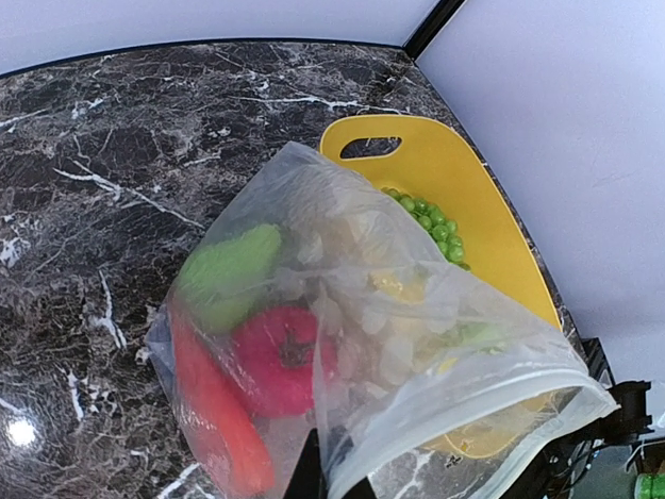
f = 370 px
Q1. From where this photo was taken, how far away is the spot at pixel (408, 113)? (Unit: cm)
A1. 56.7 centimetres

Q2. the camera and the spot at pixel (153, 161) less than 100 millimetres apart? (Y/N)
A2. N

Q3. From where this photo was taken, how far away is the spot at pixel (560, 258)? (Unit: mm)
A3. 616 millimetres

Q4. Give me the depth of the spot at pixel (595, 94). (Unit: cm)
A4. 47.6 centimetres

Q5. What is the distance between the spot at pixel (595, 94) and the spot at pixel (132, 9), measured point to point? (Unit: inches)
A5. 28.4 inches

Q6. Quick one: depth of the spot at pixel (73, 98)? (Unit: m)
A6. 0.318 metres

